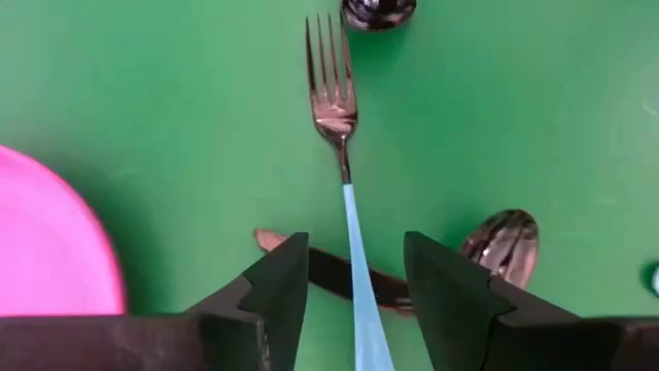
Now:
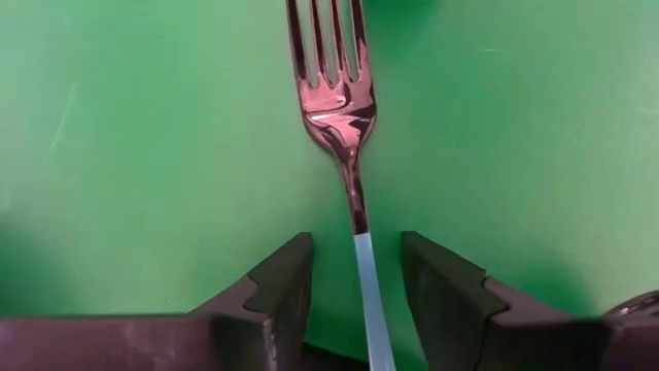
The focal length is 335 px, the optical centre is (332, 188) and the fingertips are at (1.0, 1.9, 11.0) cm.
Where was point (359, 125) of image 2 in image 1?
[349, 123]
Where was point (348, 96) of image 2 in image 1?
[341, 107]
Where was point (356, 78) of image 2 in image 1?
[346, 97]
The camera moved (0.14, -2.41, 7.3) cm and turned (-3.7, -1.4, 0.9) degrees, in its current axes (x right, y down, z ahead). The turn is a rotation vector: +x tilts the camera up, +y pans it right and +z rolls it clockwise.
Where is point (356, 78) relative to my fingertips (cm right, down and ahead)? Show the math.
Match in image 1: (346, 97)
Lens distortion: small
Without the rotation = (346, 97) rotated by (3.7, 1.4, -0.9) degrees = (353, 73)
Shift in y = 73 - 78 = -5 px, too small to triangulate
Depth: about 10.4 cm
Right of the camera = (x - centre x) * depth / focal length = (356 - 332) * 10.4 / 335 = 0.7 cm
Down from the camera = (y - centre y) * depth / focal length = (78 - 188) * 10.4 / 335 = -3.4 cm
From the fingertips = (right, down, depth) - fingertips = (0.7, -3.4, 10.4) - (1.0, 1.9, 11.0) = (-0.3, -5.3, -0.6) cm
Between the fingers? no
